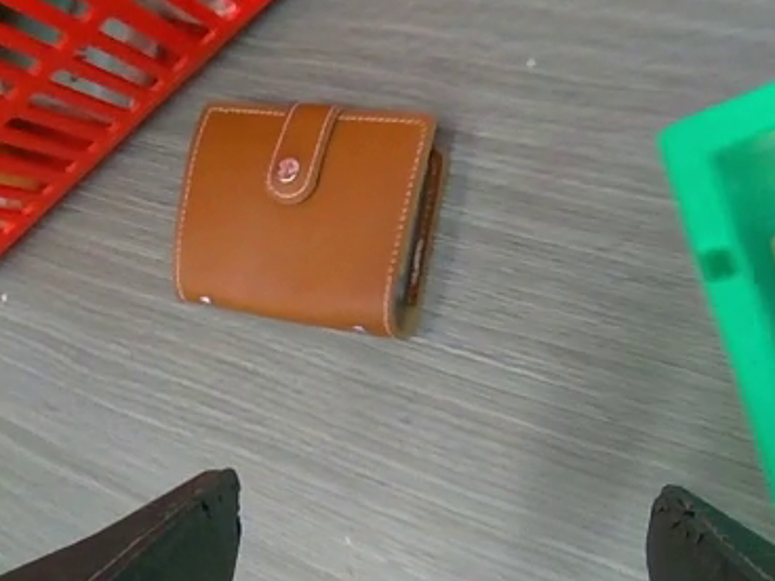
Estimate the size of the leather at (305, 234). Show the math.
Actual span ≈ 8.0 cm
Endpoints: (292, 321), (325, 105)
Span in the image = √((325 - 292)² + (321 - 105)²) = 219 px
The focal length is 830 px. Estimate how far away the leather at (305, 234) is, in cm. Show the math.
Distance from the camera = focal length · actual span / span in the image = 830 · 8.0 / 219 = 30.3 cm
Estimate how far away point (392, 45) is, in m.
0.311
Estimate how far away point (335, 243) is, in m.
0.294
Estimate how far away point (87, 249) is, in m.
0.369
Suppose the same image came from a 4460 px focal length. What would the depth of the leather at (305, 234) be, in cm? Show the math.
Distance from the camera = focal length · actual span / span in the image = 4460 · 8.0 / 219 = 162.9 cm
